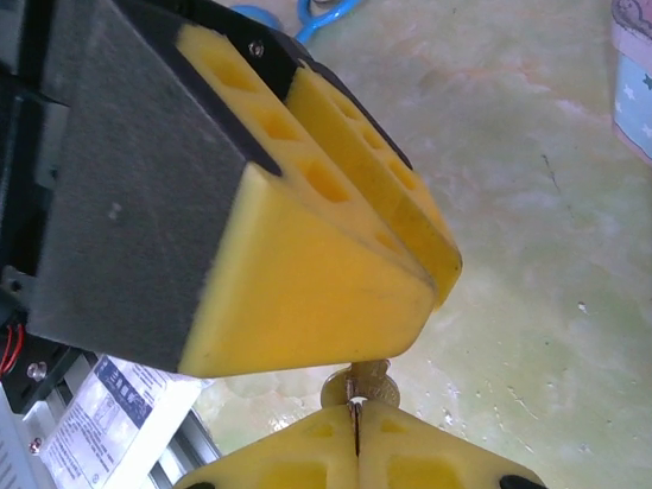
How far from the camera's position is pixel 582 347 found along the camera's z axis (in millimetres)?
188

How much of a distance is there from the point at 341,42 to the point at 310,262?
0.305m

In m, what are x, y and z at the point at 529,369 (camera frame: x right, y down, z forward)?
(0.088, 0.054, 0.194)

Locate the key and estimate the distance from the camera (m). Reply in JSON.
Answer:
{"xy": [364, 382], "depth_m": 0.092}

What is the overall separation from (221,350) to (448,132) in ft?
0.737

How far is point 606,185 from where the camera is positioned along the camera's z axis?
0.207 m

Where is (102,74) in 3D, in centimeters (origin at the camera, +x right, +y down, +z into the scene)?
(-3.1, -2.4, 6.5)

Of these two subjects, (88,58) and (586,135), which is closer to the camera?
(88,58)

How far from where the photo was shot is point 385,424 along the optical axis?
80 millimetres

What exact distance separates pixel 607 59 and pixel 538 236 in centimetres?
10.3

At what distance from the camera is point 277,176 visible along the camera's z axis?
2.41 inches

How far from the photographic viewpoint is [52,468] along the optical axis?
0.912 feet

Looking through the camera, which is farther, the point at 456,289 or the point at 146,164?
the point at 456,289

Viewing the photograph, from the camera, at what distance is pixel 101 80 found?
6.5 cm

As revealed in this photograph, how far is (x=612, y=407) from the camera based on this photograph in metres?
0.174

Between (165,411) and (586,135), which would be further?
(165,411)

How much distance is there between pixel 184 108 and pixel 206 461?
24.3 centimetres

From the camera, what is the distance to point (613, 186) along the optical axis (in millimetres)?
205
